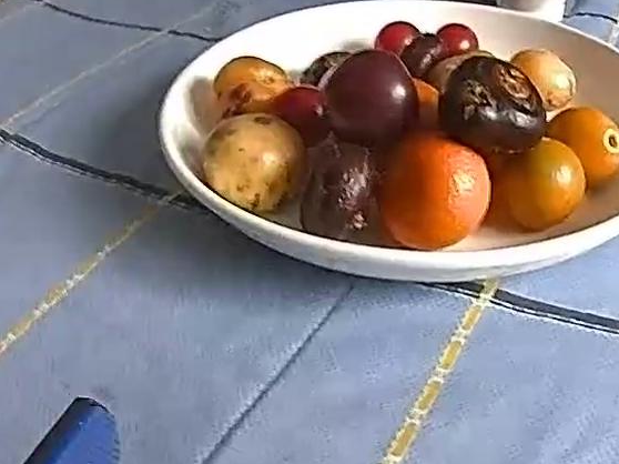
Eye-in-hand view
Which way across the photo must the white plate at (614,82) be dragged so that it reaches the dark fruit at (490,108)? Answer right or left. left
Is the measured width of the dark fruit at (490,108) below 30 millimetres? No.
In camera depth, does carrying the dark fruit at (490,108) to the white plate at (614,82) take it farther from the lens or closer to the lens? farther
